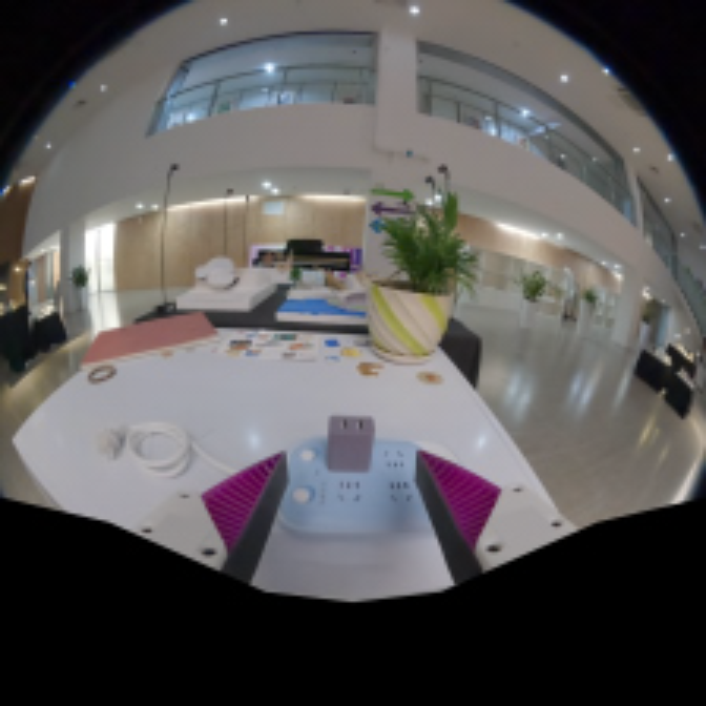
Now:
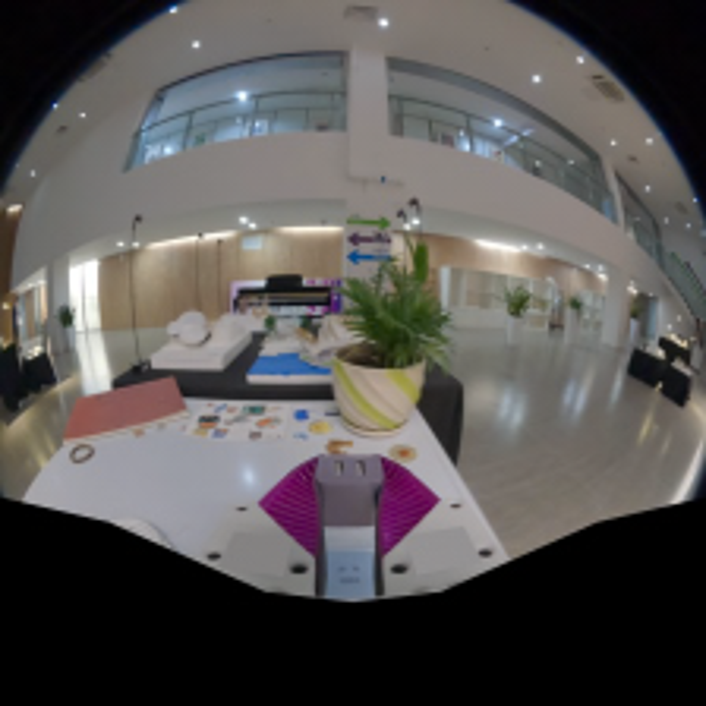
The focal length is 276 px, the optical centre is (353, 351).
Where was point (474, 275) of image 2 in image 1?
[492, 256]
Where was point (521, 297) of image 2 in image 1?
[537, 283]
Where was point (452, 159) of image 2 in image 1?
[478, 141]
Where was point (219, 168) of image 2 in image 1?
[245, 134]
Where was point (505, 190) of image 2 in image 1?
[529, 177]
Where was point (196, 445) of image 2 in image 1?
[228, 363]
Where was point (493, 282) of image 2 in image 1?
[511, 265]
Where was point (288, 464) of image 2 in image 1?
[322, 377]
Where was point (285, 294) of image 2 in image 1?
[305, 257]
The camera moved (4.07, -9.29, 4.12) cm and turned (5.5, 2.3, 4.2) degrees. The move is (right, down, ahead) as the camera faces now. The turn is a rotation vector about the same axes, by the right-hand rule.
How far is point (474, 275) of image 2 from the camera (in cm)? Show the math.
In image 1: (492, 256)
Lens distortion: too large to triangulate
Depth ≈ 514.3 cm
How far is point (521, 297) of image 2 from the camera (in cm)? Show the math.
In image 1: (537, 283)
Lens distortion: too large to triangulate
Depth ≈ 409.4 cm
